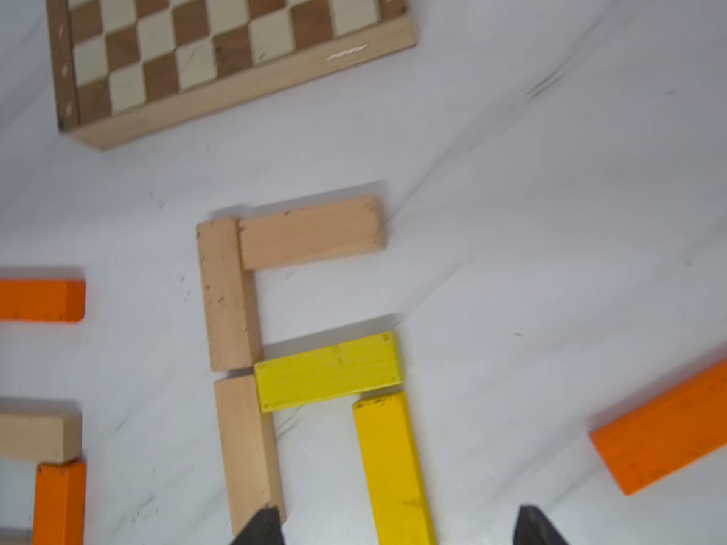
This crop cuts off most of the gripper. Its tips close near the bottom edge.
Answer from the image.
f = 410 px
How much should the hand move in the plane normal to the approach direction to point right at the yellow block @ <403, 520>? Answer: 0.3 centimetres right, 11.8 centimetres down.
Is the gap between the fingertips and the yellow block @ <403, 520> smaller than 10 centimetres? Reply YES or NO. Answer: NO.
